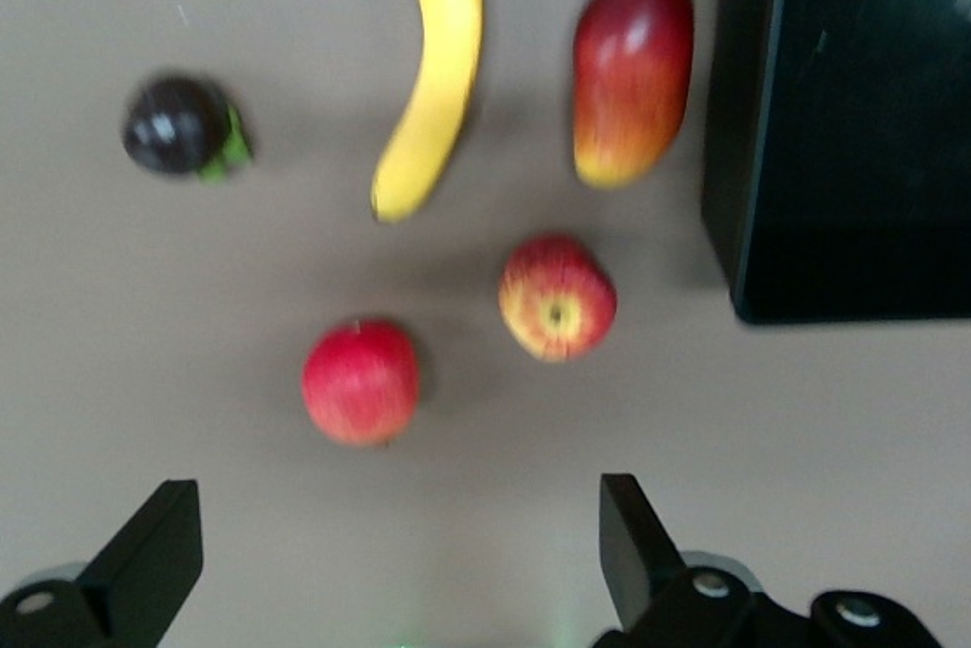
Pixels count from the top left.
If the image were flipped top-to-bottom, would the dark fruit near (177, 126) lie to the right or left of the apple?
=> Left.
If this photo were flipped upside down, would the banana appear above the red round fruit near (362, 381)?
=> No.
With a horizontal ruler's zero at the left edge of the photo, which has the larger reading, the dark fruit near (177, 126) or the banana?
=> The banana.
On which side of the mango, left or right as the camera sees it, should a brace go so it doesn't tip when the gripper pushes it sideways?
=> Right.
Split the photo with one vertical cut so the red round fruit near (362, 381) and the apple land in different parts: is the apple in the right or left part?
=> Right.
